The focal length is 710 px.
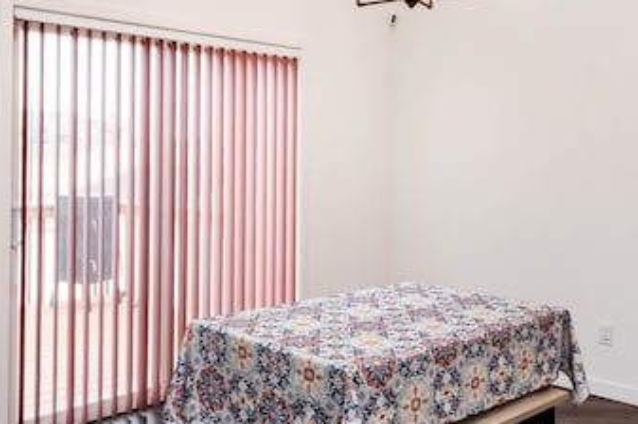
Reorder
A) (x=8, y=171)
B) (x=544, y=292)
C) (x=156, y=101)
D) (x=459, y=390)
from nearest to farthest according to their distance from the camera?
(x=459, y=390) < (x=8, y=171) < (x=156, y=101) < (x=544, y=292)

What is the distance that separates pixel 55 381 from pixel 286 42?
231 centimetres

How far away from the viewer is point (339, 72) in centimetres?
464

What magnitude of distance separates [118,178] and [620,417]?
9.28ft

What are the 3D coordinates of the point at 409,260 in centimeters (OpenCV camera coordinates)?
(62, 33, 499)

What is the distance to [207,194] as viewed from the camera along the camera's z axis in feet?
12.6

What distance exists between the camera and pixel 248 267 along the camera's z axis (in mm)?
4150

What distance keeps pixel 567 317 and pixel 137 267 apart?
1995 millimetres

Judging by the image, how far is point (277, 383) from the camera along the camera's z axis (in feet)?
6.84

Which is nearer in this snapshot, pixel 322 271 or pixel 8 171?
pixel 8 171

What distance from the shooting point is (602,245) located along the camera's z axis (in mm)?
4100

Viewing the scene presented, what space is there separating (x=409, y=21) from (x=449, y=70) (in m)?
0.49

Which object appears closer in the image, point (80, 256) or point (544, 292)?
point (80, 256)

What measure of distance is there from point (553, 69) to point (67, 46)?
274 centimetres

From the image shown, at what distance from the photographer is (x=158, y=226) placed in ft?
11.8

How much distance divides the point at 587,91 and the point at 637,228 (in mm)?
799

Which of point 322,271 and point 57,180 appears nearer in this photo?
point 57,180

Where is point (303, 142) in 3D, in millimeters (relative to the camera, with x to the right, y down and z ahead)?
(-100, -434, 4428)

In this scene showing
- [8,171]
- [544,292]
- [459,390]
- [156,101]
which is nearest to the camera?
[459,390]

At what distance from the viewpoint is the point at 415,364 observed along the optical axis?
6.99 ft

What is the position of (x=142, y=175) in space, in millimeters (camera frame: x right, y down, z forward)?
(-890, -187, 3512)

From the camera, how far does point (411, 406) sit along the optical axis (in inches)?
83.7

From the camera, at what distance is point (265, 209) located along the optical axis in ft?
13.9
